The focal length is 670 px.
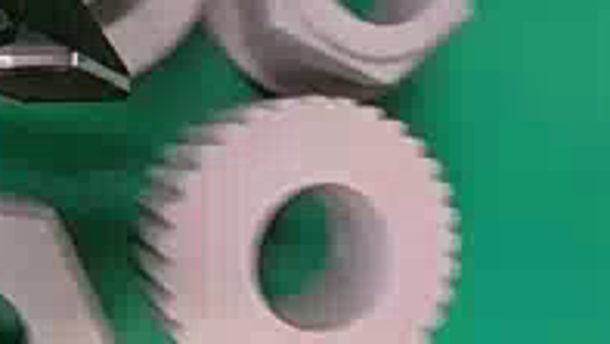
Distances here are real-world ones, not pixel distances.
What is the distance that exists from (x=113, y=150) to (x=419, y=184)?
10.7 cm

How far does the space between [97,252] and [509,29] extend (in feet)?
0.655

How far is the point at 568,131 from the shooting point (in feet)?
1.055

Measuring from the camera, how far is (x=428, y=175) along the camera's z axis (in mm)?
237

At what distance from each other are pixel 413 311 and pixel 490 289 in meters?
0.085

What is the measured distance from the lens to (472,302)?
0.303 m

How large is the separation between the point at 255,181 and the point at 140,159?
0.052 m

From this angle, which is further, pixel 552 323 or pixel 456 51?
pixel 552 323

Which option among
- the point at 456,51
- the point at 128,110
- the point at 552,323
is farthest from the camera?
the point at 552,323

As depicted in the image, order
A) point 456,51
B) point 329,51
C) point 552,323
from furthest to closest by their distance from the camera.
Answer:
1. point 552,323
2. point 456,51
3. point 329,51

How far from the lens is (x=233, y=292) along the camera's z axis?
21.8cm

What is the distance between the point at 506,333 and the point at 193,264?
0.559 ft

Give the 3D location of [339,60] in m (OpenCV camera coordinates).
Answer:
(0.012, -0.036, 0.225)

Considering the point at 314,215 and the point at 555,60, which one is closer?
the point at 314,215

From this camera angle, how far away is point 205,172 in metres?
0.215

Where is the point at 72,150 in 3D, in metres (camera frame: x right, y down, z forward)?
(-0.077, -0.006, 0.243)

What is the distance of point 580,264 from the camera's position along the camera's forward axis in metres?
0.328

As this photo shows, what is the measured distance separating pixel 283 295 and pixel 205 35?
100mm

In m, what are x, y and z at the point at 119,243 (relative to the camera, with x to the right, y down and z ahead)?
(-0.064, 0.026, 0.247)

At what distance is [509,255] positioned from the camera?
0.310 metres

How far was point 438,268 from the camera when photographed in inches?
9.39

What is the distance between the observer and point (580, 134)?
32.5cm

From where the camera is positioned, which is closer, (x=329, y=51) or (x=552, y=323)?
(x=329, y=51)
